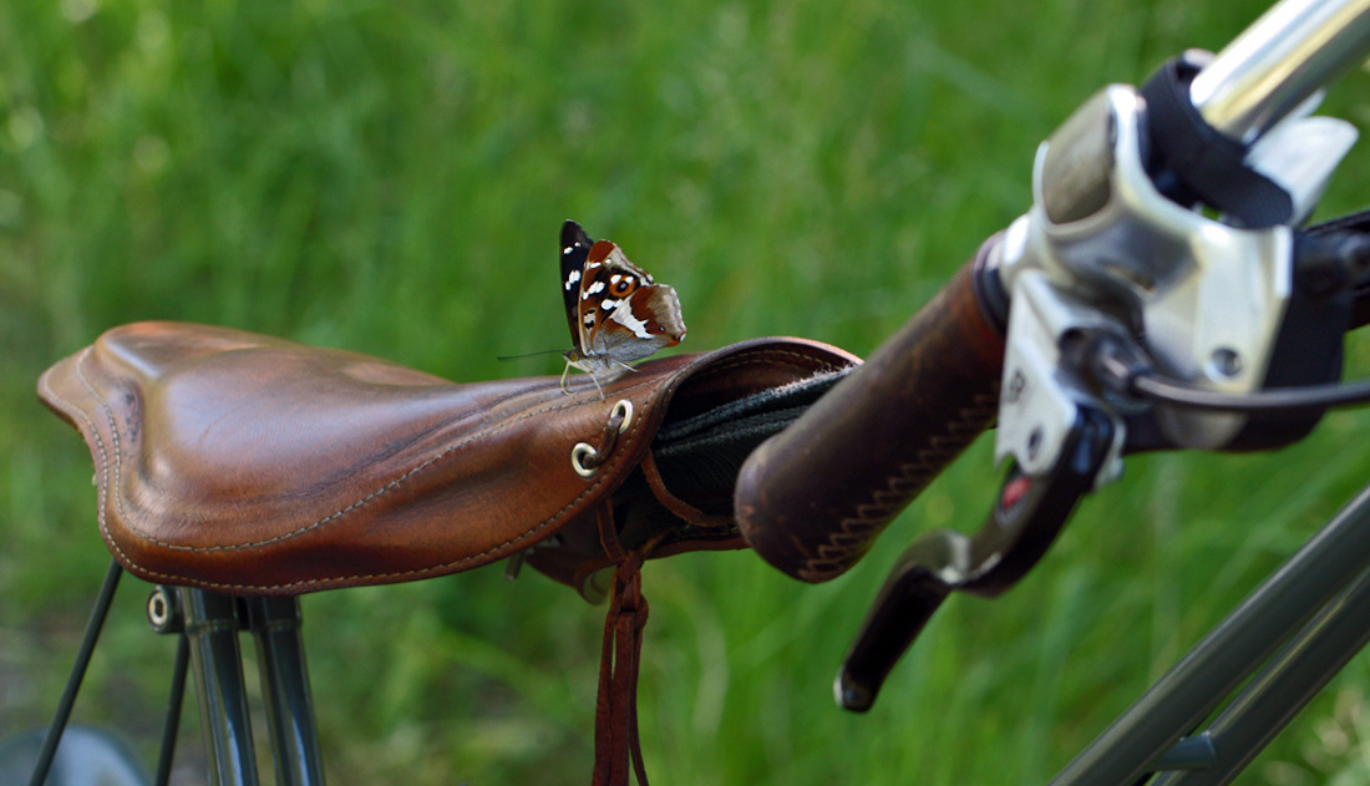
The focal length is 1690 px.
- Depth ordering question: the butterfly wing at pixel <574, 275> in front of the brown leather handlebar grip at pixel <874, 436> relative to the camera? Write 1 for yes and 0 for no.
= 0
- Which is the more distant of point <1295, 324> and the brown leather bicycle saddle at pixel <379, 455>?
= brown leather bicycle saddle at pixel <379, 455>
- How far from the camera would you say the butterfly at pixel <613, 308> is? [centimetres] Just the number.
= 48.1
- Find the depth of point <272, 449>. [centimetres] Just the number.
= 52.0
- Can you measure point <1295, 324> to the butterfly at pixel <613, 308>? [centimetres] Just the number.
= 20.6
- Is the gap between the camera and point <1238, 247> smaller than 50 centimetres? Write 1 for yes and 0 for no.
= 1
